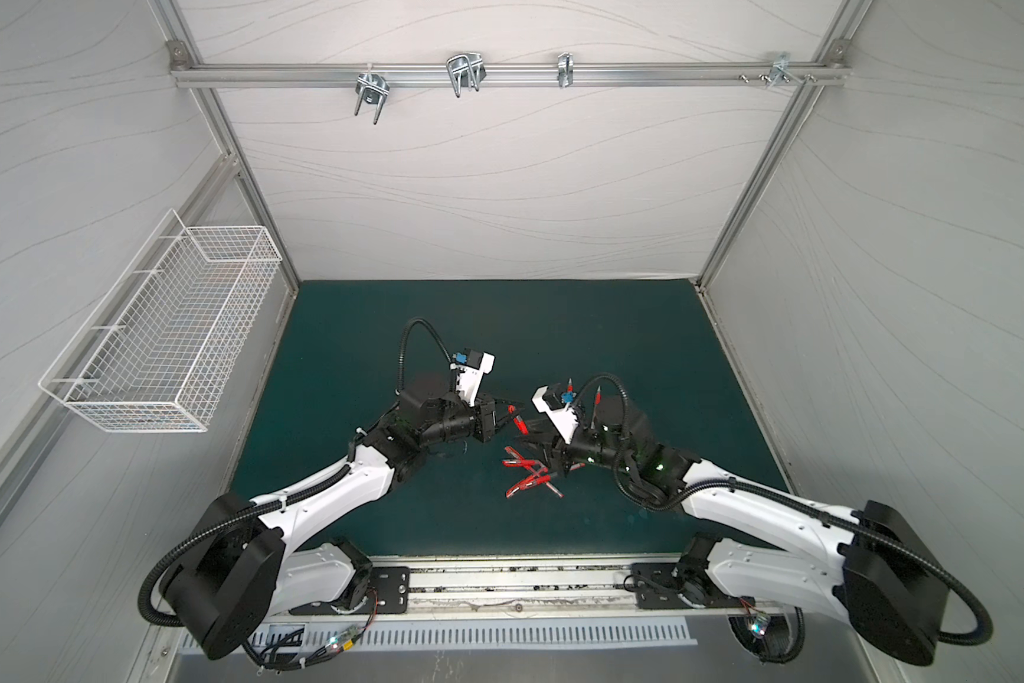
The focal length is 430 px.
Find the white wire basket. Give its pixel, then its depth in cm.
(156, 354), 69.0 cm
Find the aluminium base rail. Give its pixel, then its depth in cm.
(453, 591), 76.3 cm
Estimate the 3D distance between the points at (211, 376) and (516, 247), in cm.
79.0
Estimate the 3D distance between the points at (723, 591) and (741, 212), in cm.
84.8
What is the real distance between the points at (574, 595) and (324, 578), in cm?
43.0
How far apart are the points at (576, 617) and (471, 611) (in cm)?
17.8
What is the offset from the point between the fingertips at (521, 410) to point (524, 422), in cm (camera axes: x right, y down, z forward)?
0.6, 2.2, 0.1
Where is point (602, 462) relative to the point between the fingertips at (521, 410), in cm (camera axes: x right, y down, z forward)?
11.7, 6.0, -9.8
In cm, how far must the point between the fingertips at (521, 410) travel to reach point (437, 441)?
16.6
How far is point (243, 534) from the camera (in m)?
0.460
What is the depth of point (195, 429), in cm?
60.1
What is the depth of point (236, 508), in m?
0.439
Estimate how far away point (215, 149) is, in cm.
92.1
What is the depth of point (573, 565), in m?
0.793
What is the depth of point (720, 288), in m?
1.229
